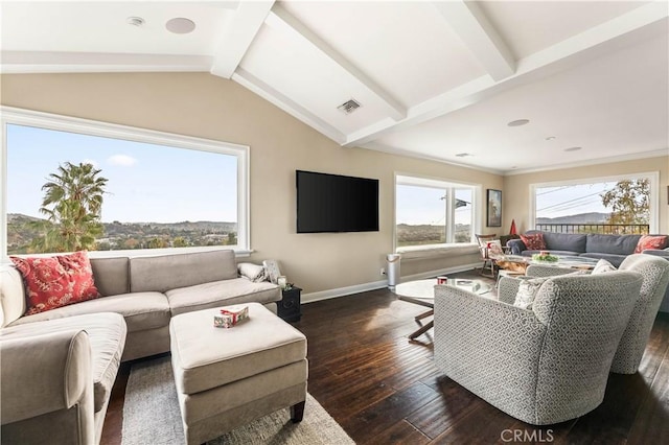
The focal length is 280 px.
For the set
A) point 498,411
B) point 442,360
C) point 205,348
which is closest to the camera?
point 205,348

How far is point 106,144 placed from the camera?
279 centimetres

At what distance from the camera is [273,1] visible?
7.07 ft

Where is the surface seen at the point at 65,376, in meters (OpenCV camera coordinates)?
(-0.96, 0.55, 1.00)

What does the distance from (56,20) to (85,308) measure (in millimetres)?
2206

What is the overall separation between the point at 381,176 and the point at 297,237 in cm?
187

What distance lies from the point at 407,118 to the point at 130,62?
2930mm

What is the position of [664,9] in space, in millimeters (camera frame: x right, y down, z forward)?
(2040, -1316, 1727)

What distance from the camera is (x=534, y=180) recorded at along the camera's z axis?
661cm

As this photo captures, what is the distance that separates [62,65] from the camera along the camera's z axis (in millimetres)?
2445

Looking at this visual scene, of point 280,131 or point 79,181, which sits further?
point 280,131

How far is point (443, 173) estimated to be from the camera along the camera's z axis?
19.0 feet

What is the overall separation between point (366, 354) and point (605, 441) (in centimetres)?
148

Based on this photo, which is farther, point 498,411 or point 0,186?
point 0,186

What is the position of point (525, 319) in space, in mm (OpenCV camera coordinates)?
(1032, 523, 1510)

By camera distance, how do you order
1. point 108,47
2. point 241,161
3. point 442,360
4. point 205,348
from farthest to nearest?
1. point 241,161
2. point 108,47
3. point 442,360
4. point 205,348

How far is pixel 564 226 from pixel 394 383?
649 centimetres

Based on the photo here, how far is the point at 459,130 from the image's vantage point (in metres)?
3.99

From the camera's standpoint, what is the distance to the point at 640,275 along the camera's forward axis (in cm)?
161

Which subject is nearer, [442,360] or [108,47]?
[442,360]

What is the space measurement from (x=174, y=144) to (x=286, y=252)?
1827 mm

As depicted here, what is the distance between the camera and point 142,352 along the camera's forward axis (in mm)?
2191

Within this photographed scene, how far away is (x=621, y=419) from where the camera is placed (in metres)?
1.62
